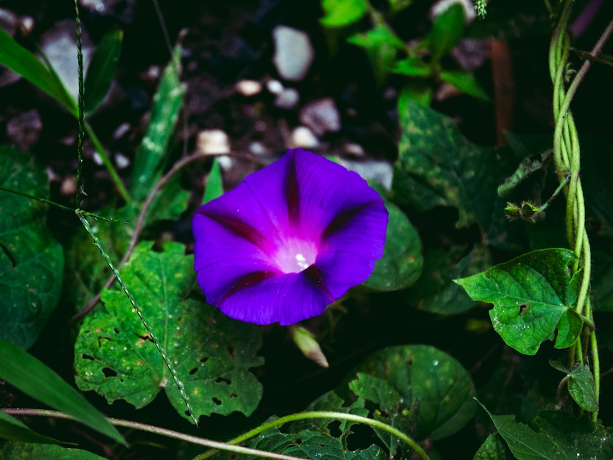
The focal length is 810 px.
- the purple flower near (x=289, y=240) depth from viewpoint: 10.4 inches.
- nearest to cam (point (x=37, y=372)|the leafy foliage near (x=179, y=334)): Point (x=37, y=372).
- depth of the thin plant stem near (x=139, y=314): 8.8 inches.
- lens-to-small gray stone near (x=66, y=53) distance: 13.2 inches.
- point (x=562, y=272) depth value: 9.3 inches.
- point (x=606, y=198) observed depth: 10.7 inches.
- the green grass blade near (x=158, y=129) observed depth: 13.0 inches.
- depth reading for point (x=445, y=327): 12.2 inches.
